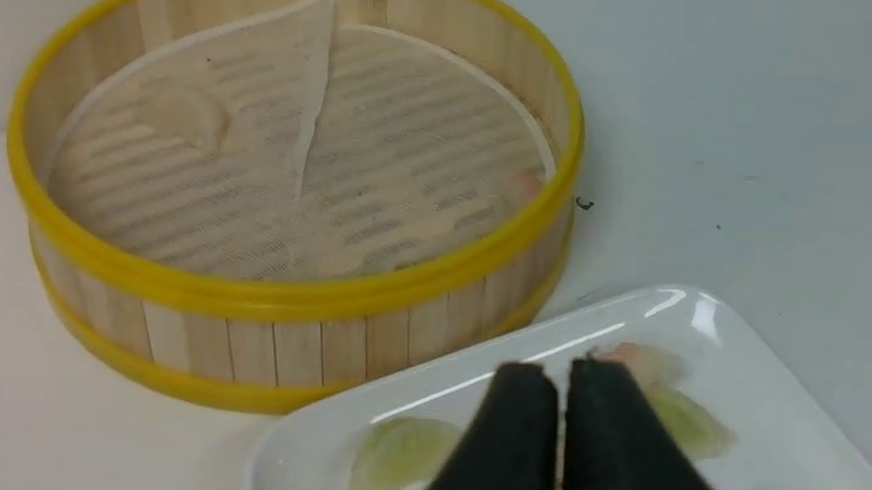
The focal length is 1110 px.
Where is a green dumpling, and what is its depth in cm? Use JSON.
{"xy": [409, 445], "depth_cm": 44.1}
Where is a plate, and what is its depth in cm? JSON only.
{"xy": [792, 457], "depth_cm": 47.1}
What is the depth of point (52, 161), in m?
0.500
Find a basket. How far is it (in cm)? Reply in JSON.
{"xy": [294, 124], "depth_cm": 55.3}
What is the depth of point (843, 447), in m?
0.466
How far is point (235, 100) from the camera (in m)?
0.562
